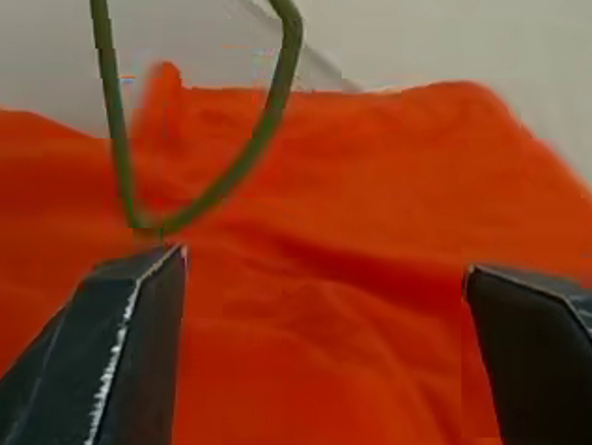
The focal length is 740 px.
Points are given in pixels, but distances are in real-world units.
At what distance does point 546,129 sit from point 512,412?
0.422 m

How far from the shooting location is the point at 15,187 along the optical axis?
0.318 m

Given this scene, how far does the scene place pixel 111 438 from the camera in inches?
2.35

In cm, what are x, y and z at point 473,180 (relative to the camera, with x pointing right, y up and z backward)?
(9.1, 2.2, -38.3)

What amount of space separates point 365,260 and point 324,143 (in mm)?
100

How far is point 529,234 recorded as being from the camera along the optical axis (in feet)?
1.162

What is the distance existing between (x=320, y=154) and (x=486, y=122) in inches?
4.52

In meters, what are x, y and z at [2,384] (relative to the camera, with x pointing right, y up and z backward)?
(-0.026, -0.015, -0.065)

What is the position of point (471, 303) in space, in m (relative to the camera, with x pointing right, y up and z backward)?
(0.025, -0.012, -0.105)

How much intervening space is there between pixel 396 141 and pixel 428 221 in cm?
7.0

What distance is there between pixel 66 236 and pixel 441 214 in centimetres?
17.3

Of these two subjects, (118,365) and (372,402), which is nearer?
(118,365)

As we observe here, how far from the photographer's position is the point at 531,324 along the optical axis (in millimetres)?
84

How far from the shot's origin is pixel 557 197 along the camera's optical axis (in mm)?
382

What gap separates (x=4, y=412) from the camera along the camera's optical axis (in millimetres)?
62

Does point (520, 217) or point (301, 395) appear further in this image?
point (520, 217)

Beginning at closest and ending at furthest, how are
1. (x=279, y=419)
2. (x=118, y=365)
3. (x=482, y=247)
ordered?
(x=118, y=365), (x=279, y=419), (x=482, y=247)

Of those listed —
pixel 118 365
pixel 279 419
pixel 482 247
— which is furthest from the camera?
pixel 482 247

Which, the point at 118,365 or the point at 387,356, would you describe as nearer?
the point at 118,365

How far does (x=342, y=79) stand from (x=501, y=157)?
128mm

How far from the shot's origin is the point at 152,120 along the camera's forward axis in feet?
1.241

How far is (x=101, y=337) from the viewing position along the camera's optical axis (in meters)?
0.068

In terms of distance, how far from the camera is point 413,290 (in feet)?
0.967
